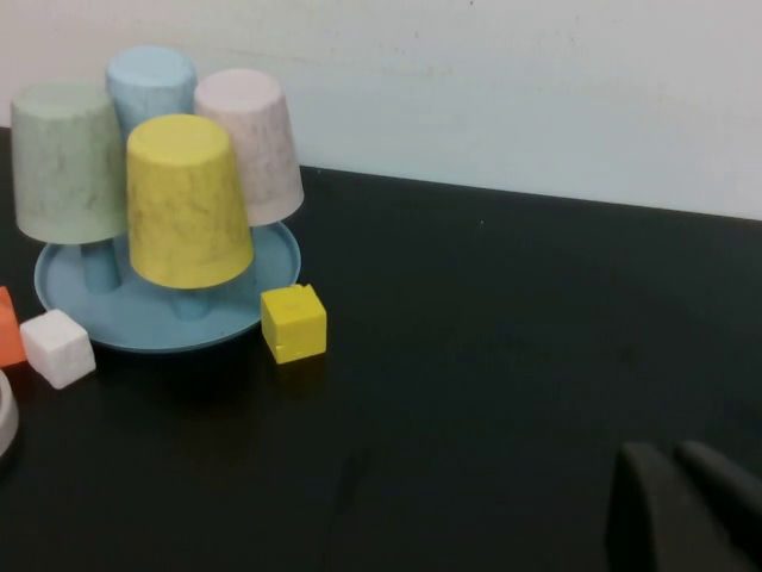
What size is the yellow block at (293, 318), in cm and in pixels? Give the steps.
Actual span ≈ 4.6 cm
Edges: (287, 287), (302, 358)
Apparent span = √((302 - 287)² + (358 - 287)²) = 73 px
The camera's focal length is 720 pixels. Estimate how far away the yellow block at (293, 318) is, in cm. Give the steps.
Depth = focal length · actual span / apparent span = 720 · 4.6 / 73 = 45.4 cm
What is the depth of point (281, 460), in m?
0.384
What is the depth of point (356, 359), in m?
0.449
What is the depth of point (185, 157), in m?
0.359
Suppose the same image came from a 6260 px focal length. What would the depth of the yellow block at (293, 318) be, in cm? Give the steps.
Depth = focal length · actual span / apparent span = 6260 · 4.6 / 73 = 394.5 cm
